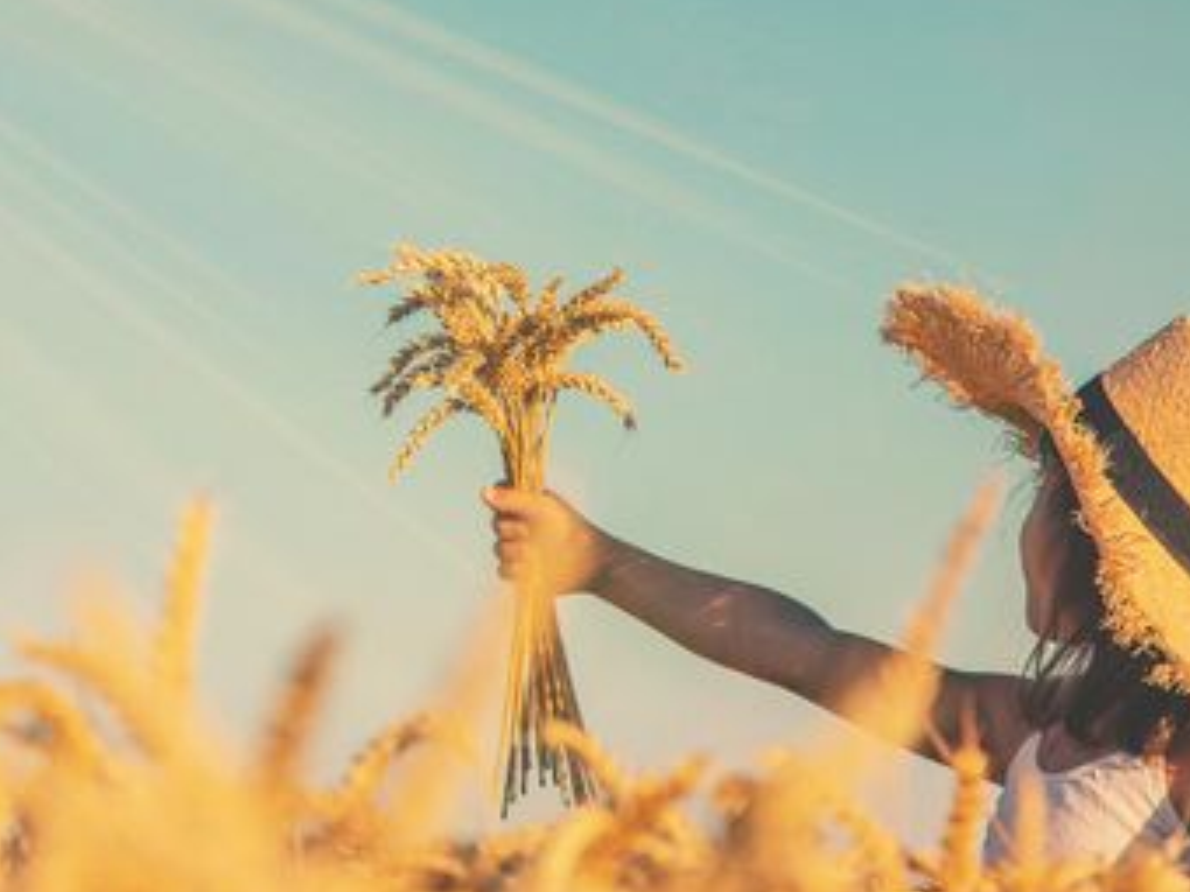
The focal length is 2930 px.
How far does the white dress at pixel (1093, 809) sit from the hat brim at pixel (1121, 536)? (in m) About 0.199m
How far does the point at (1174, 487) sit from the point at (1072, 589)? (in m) About 0.103m
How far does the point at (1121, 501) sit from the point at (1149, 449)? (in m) About 0.046m
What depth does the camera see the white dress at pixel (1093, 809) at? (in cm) About 210.4cm
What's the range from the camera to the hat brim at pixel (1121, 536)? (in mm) About 2089mm
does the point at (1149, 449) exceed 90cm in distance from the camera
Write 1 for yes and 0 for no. 1
